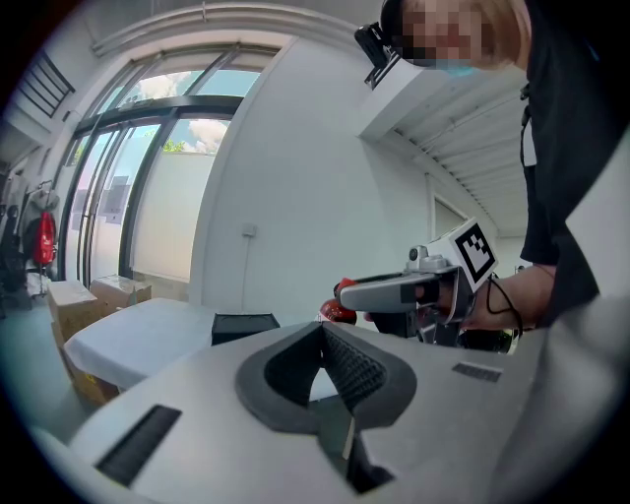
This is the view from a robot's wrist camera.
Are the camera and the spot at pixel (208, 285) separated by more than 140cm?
nope
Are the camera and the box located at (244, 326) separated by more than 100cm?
nope
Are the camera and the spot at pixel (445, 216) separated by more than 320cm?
nope
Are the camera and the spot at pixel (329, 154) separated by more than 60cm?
yep
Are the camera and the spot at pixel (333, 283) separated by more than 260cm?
nope
